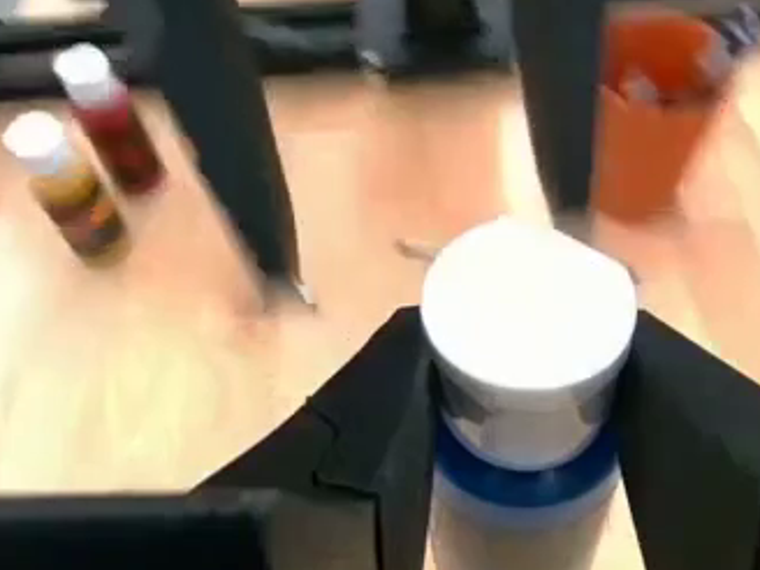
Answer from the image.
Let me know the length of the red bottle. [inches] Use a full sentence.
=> Measured along its longest side, the red bottle is about 4.0 inches.
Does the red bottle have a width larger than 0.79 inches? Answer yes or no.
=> Yes.
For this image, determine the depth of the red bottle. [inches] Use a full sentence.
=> Judging by eye, the red bottle is 17.0 inches from the camera.
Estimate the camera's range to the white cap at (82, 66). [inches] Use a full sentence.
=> The z-distance from the camera to the white cap at (82, 66) is 16.6 inches.
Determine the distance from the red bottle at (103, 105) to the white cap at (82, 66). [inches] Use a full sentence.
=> The segment joining the red bottle at (103, 105) and the white cap at (82, 66) has a length of 1.0 inches.
